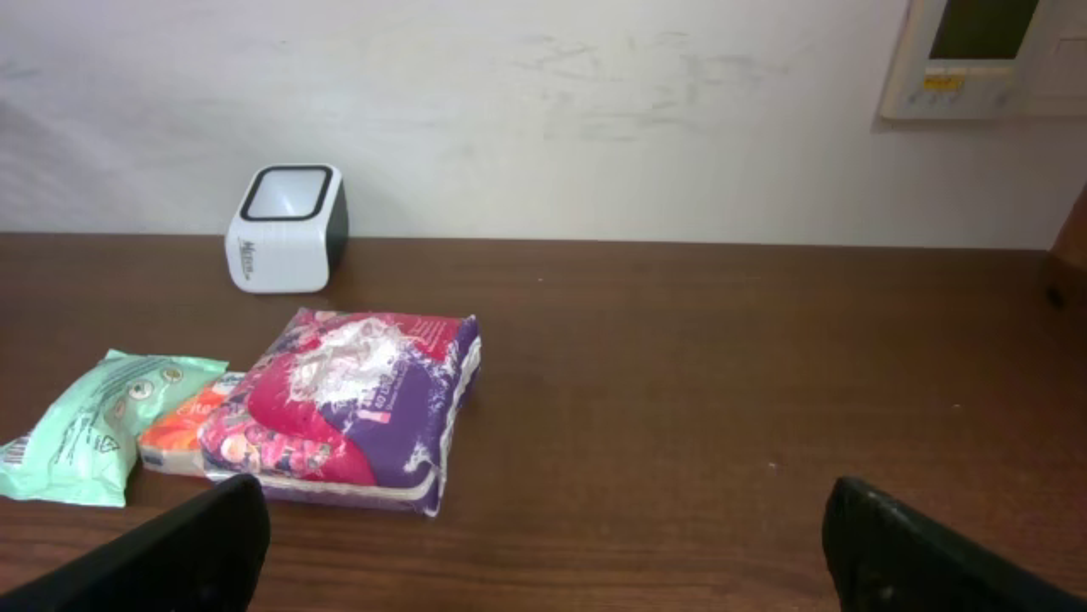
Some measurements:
Q: If this photo were rotated 90 degrees clockwise, would the mint pouch end up nearer the bottom or top?
A: top
Q: If you rotated the image a full 360 degrees, which side of the mint pouch would the red-and-purple pack be on, left or right?
A: right
Q: Is the pixel column number of the red-and-purple pack lower than that of the image's centre column?
A: yes
